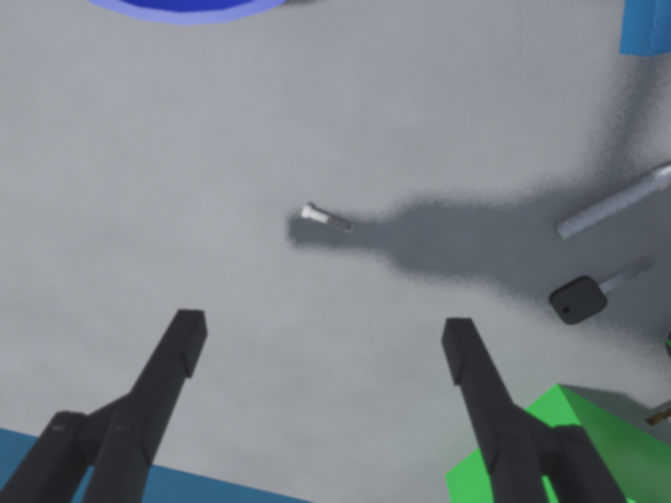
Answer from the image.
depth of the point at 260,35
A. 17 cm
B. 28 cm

A. 17 cm

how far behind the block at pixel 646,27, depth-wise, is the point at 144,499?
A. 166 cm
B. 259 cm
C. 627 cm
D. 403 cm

A. 166 cm

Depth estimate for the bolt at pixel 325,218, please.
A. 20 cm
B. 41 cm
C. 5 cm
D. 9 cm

A. 20 cm

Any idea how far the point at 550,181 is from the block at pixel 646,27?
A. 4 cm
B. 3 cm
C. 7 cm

C. 7 cm

